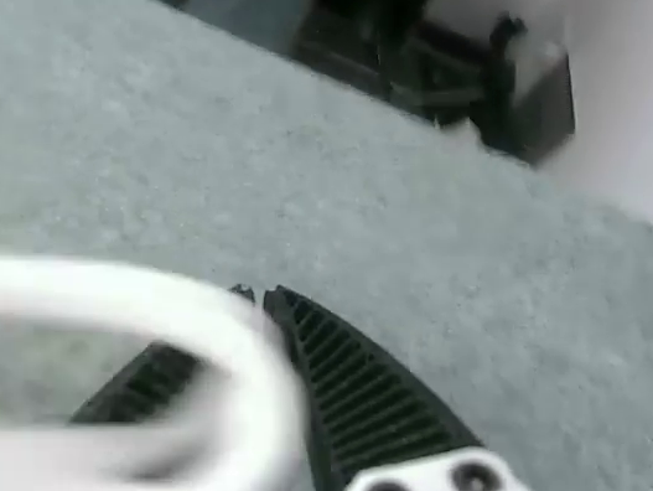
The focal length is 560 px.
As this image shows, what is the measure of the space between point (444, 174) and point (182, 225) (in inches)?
8.13

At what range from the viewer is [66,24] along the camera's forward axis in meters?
0.381

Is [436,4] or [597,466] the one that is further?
[436,4]

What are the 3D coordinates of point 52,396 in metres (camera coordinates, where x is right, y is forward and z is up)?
(-0.130, 0.266, -0.071)

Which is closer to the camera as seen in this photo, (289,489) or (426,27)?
(289,489)

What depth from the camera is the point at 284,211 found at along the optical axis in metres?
0.365

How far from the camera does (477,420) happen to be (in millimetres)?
338

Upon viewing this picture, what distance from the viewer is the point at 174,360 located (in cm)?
10.4

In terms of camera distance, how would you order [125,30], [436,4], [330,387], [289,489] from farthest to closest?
[436,4]
[125,30]
[289,489]
[330,387]

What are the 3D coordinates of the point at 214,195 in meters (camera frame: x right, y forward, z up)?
(-0.071, 0.353, 0.032)

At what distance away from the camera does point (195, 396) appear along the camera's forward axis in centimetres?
10.1

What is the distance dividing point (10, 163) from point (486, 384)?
0.311 meters

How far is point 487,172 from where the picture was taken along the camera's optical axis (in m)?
0.450

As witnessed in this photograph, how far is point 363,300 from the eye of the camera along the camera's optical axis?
0.351m

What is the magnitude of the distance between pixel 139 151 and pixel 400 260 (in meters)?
0.183

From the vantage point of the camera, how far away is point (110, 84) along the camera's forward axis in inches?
14.50

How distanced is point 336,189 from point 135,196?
0.134 metres
